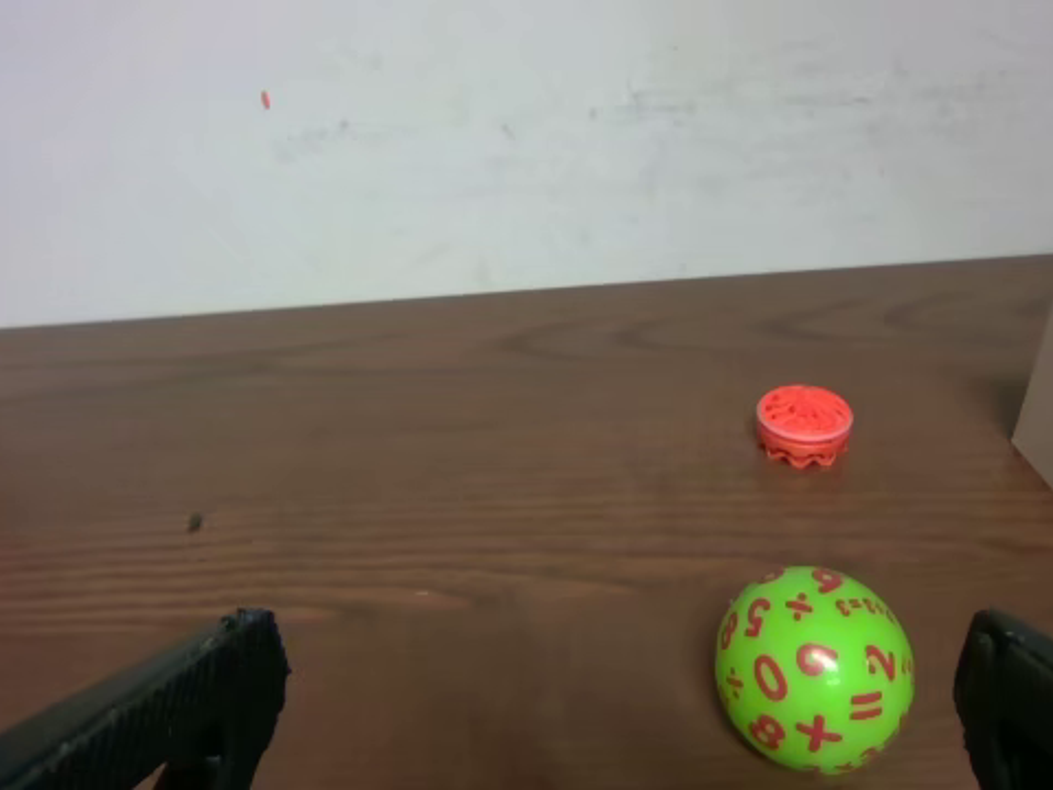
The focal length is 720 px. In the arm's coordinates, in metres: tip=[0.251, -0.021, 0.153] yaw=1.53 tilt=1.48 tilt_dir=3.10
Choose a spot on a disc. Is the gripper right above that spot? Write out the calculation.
Disc: pixel (806, 426)
Spot straight below the gripper: below the picture
Offset right in the picture ≈ 0.102 m
Offset up in the picture ≈ 0.255 m
Picture right, in the arm's axes = (cos(yaw), sin(yaw)) = (cos(1.53), sin(1.53)) = (0.041, 0.999)
Picture up, in the arm's axes = (-sin(yaw), cos(yaw)) = (-0.999, 0.041)
Move = offset right × picture right + offset up × picture up = 0.102 × (0.041, 0.999) + 0.255 × (-0.999, 0.041) = (-0.251, 0.112) m
Target = tip + move = (0.251, -0.021) + (-0.251, 0.112) = (0.000, 0.091) m
Length of the move = √((-0.251)² + 0.112²) = 0.275 m
Lined up (within 0.02 m)? 0.275 ≥ 0.02, so no
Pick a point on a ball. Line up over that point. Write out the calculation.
Ball: pixel (814, 668)
Spot straight below the gripper: below the picture
Offset right in the picture ≈ 0.059 m
Offset up in the picture ≈ 0.075 m
Picture right, in the arm's axes = (cos(yaw), sin(yaw)) = (cos(1.53), sin(1.53)) = (0.041, 0.999)
Picture up, in the arm's axes = (-sin(yaw), cos(yaw)) = (-0.999, 0.041)
Move = offset right × picture right + offset up × picture up = 0.059 × (0.041, 0.999) + 0.075 × (-0.999, 0.041) = (-0.073, 0.062) m
Target = tip + move = (0.251, -0.021) + (-0.073, 0.062) = (0.178, 0.041) m
Length of the move = √((-0.073)² + 0.062²) = 0.096 m
Lined up before moving (within 0.02 m)? 0.096 ≥ 0.02, so no
